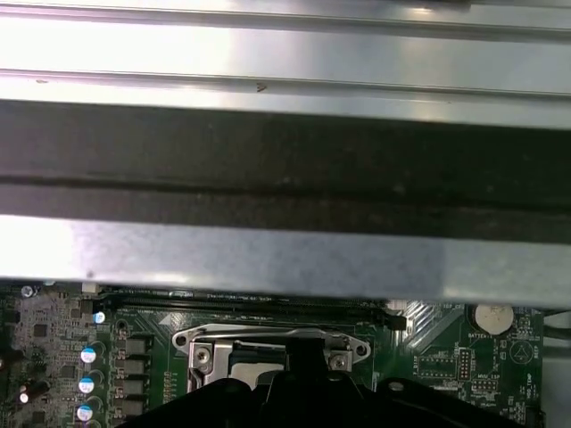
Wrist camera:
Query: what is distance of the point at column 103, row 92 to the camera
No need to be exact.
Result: Close to 21 centimeters.
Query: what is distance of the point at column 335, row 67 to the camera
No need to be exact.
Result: Close to 21 centimeters.
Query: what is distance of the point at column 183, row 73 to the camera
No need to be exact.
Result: Close to 21 centimeters.
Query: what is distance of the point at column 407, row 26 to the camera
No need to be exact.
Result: Close to 21 centimeters.
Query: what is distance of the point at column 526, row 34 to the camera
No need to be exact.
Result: Close to 21 centimeters.
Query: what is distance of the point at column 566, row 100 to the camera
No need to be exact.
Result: Close to 21 centimeters.
